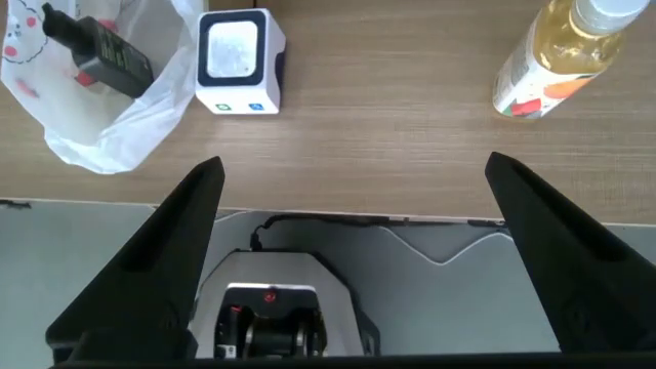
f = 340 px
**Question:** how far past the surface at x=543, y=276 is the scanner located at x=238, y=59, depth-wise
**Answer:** 31.2 cm

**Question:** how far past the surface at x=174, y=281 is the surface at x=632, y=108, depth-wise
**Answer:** 29.4 cm

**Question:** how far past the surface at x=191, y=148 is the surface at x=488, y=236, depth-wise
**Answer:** 62.1 cm

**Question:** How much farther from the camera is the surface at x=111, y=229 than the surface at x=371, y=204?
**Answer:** 87.8 cm

